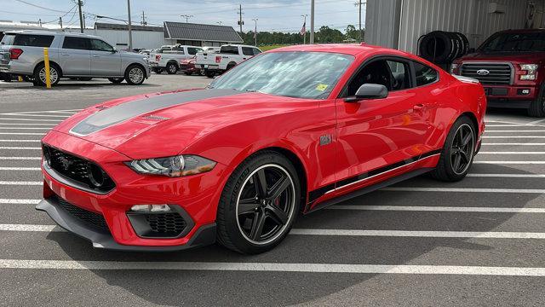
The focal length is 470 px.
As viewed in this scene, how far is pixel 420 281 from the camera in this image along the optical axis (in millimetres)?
2998

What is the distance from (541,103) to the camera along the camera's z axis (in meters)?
10.7

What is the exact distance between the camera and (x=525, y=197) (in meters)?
4.80

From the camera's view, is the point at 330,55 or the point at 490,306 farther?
the point at 330,55

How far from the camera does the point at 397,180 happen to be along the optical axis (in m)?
4.45

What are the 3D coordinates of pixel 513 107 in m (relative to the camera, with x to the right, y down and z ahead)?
(5.57, -1.08, 10.81)

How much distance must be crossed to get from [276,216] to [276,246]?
0.78ft

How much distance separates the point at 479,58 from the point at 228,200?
989cm

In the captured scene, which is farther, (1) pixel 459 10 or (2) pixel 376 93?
(1) pixel 459 10

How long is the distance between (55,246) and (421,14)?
13146 millimetres

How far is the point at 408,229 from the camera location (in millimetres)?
3887

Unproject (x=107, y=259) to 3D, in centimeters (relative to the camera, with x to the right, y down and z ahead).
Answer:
(-114, 73, 323)

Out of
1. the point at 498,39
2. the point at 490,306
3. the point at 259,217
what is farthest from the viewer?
the point at 498,39

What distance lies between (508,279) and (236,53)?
23.6 meters

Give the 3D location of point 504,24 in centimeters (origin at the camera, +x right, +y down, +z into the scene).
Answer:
(887, -493, 1783)

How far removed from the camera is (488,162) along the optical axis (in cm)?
634

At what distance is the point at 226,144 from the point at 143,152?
1.69 feet

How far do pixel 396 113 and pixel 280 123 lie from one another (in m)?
1.43

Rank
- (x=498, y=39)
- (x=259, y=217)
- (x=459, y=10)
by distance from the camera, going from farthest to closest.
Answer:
(x=459, y=10)
(x=498, y=39)
(x=259, y=217)

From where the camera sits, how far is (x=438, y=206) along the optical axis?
14.7ft

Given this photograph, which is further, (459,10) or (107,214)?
(459,10)

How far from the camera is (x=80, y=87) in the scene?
17.2 metres

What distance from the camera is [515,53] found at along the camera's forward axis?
11039 mm
